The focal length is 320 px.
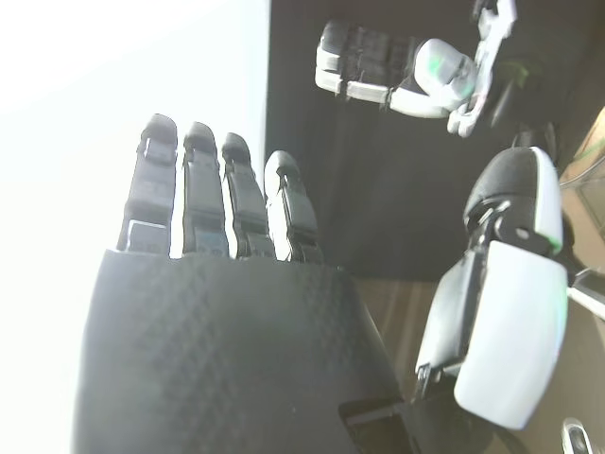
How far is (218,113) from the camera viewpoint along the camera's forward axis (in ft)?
1.76

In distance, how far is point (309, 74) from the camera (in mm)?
558
